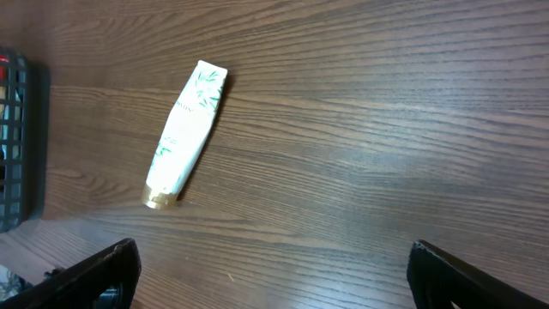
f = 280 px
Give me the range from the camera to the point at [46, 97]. It's roughly 22.3 inches from the lens.
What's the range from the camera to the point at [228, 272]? About 15.0 inches.
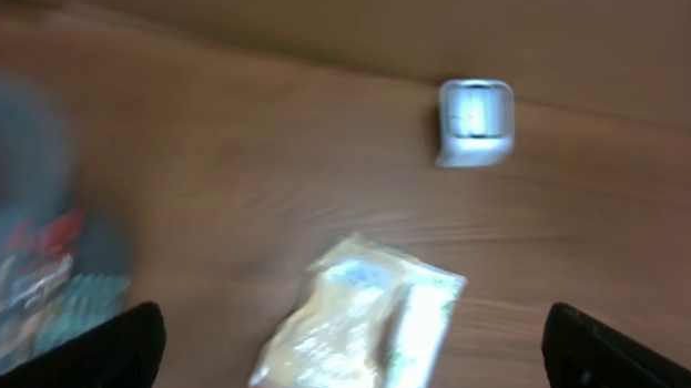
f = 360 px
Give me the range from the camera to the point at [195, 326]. It's roughly 18.5 inches from the lens.
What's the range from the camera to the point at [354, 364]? About 18.2 inches.
